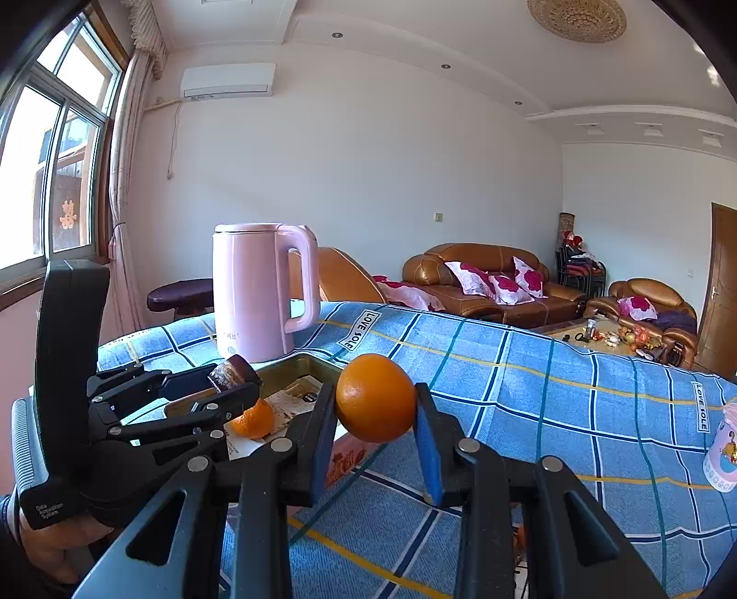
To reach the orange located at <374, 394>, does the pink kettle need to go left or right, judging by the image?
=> right
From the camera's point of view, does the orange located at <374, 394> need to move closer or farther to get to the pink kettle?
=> farther
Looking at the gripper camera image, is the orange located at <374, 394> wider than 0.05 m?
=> nope
